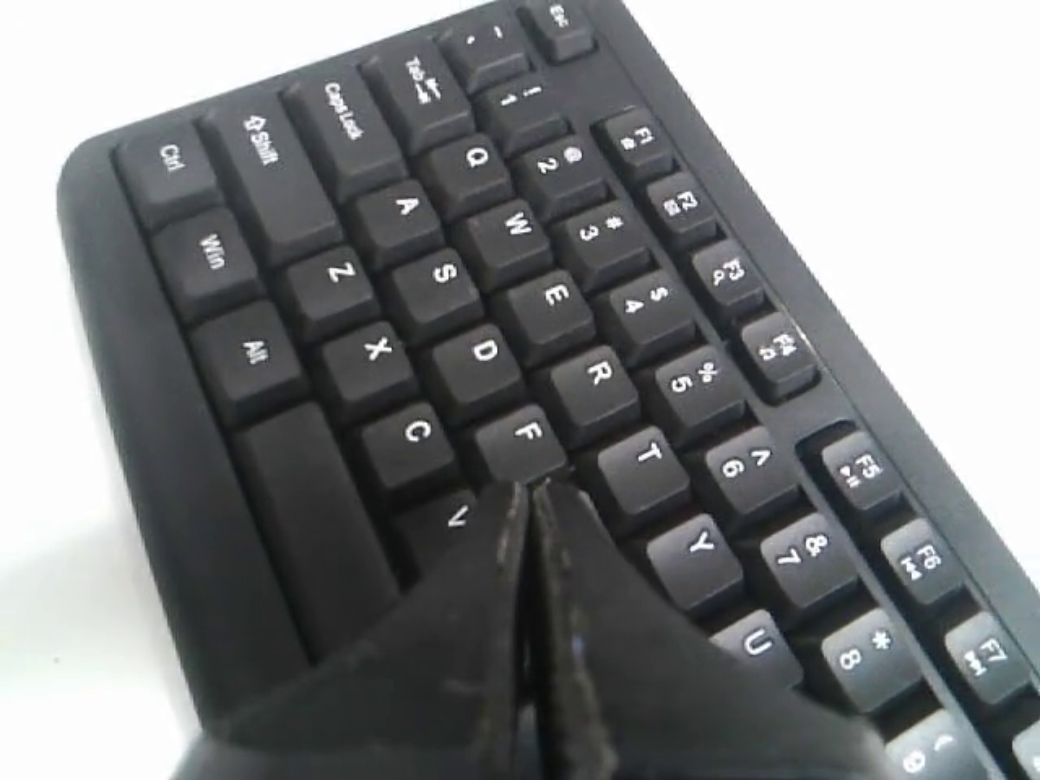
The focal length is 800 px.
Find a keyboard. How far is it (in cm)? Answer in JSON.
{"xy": [449, 259], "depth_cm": 16.6}
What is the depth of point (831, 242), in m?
0.203
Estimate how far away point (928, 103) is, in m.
0.224
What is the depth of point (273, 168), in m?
0.171
